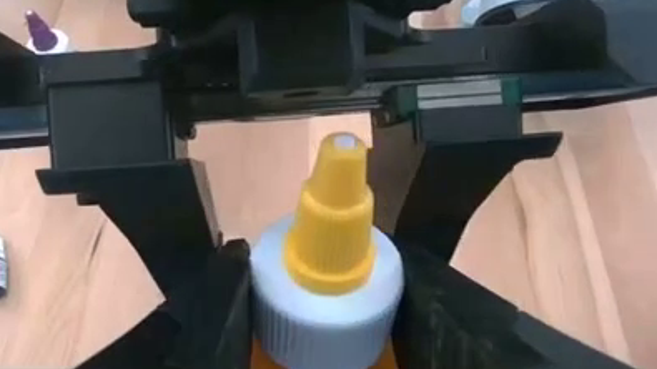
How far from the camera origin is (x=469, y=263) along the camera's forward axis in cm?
36.2

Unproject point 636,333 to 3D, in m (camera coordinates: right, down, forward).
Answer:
(0.180, 0.088, 0.343)

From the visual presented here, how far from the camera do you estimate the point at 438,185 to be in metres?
0.115

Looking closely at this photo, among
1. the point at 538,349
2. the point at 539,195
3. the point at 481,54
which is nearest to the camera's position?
the point at 538,349

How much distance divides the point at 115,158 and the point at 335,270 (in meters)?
0.047

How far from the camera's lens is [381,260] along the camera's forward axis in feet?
0.311

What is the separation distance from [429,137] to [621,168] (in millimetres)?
346

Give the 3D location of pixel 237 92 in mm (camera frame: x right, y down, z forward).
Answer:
(-21, -21, 120)

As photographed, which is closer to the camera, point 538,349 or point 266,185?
point 538,349

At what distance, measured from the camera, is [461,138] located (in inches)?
4.36

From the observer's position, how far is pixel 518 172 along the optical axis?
0.401 m

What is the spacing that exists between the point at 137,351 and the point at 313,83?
0.053 m

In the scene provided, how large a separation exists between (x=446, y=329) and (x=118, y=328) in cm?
30.0

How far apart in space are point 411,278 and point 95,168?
61 mm

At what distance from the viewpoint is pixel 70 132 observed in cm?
9.8

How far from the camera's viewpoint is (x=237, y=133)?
16.16 inches

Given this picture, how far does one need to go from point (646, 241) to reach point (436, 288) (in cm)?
34.5

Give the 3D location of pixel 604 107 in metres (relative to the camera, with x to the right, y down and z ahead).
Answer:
(0.205, -0.058, 0.433)

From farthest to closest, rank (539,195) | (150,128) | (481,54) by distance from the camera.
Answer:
(539,195) > (481,54) > (150,128)

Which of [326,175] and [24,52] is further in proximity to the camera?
[24,52]

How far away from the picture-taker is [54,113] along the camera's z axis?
0.321 ft

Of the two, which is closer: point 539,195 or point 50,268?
point 50,268

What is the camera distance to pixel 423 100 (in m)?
0.116
